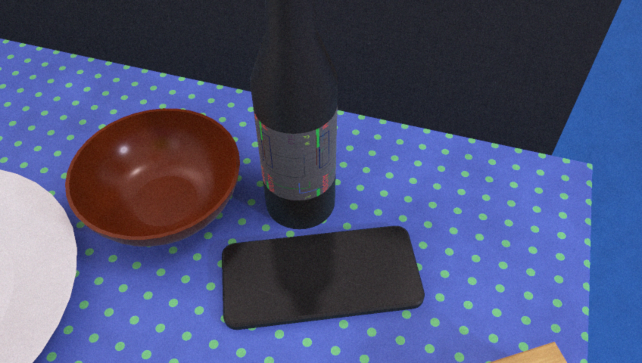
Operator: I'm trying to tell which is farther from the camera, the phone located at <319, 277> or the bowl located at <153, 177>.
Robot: the bowl
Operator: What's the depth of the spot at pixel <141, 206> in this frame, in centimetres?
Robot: roughly 49.8 centimetres
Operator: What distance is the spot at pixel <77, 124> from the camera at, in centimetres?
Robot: roughly 56.7 centimetres
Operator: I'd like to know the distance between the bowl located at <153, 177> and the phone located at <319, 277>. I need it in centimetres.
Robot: roughly 18.1 centimetres
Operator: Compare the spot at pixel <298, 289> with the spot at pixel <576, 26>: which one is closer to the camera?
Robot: the spot at pixel <298, 289>
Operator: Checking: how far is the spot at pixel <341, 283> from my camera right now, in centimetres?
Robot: roughly 44.6 centimetres
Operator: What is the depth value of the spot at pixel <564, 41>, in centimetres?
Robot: roughly 67.0 centimetres
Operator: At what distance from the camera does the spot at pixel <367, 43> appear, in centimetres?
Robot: roughly 75.5 centimetres
